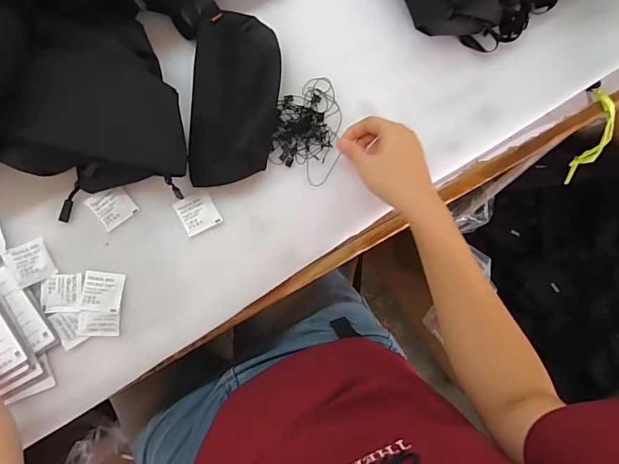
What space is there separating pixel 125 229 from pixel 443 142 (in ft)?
1.251

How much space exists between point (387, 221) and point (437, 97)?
0.554ft

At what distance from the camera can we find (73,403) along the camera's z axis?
41.0cm

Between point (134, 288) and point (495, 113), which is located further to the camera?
point (495, 113)

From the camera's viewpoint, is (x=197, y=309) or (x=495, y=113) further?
(x=495, y=113)

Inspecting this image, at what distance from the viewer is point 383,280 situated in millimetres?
1219

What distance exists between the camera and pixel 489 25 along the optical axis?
481 mm

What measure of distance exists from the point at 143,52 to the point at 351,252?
1.015ft

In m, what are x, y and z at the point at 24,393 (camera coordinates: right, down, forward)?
(-0.286, 0.162, 0.394)

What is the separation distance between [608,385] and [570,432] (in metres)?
0.680

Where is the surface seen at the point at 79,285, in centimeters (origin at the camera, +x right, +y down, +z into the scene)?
(-24.1, 5.6, 41.2)

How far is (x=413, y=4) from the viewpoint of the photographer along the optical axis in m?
0.470

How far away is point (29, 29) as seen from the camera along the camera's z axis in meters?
0.356

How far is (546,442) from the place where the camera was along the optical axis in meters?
0.285

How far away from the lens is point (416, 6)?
0.468 m

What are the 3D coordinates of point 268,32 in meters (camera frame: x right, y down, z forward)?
(-0.045, -0.218, 0.433)

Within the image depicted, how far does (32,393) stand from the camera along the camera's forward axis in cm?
39.8

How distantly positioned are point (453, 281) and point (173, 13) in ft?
1.354

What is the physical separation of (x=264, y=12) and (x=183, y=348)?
0.393m

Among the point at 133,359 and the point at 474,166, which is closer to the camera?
the point at 133,359

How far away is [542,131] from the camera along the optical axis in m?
0.503
